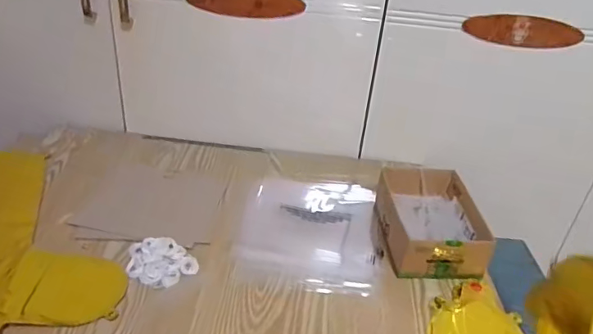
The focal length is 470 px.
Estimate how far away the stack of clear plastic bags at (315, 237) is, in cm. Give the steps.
Opposite edges: (232, 251), (372, 250)
True size ≈ 21.3 cm
Apparent size = √((372 − 232)² + (251 − 250)²) = 140 px
Distance = focal length × true size ÷ apparent size = 470 × 21.3 ÷ 140 = 71.5 cm
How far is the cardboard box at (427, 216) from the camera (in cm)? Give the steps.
Opposite edges: (376, 232), (492, 232)
True size ≈ 17.2 cm
Apparent size = 492 − 376 = 116 px
Distance = focal length × true size ÷ apparent size = 470 × 17.2 ÷ 116 = 69.7 cm
